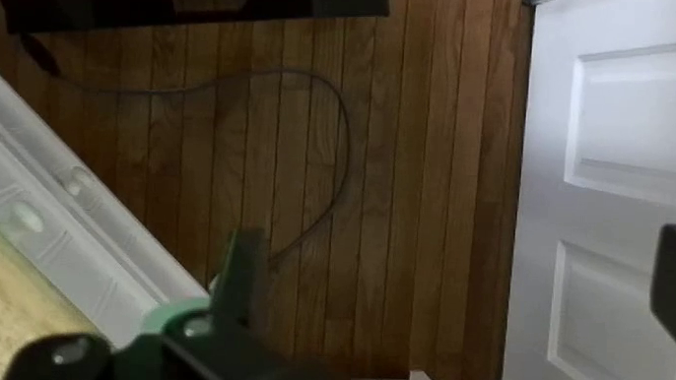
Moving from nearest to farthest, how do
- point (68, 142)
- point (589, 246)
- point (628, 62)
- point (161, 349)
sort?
point (161, 349), point (628, 62), point (589, 246), point (68, 142)

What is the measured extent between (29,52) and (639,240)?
1038 millimetres

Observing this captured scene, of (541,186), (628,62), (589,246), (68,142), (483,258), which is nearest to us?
(628,62)

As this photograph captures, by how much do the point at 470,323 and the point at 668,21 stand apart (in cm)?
70.7

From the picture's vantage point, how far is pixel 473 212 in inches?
57.08

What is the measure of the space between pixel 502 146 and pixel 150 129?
68.3 cm

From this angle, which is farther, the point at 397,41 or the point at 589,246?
the point at 397,41

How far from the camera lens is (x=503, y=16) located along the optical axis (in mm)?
1413

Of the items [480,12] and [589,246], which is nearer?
[589,246]

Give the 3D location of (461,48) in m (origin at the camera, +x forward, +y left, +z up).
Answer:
(1.404, -0.240, 0.275)

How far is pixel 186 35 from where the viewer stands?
1.30 m

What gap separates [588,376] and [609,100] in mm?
450

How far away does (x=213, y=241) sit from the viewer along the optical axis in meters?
1.36

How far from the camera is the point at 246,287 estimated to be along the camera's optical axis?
0.428 feet

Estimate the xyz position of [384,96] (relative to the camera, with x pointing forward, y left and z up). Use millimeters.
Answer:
(1386, -89, 179)

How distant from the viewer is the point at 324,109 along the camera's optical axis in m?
1.37

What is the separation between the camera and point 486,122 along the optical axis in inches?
56.43

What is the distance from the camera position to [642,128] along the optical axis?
42.36 inches

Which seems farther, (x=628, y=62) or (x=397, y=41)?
(x=397, y=41)

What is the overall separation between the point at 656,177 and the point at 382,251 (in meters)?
0.55

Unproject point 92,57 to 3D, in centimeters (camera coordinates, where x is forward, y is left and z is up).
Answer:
(127.3, 43.8, 23.6)

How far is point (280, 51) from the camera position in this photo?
133.6cm

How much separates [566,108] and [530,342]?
44.2 centimetres
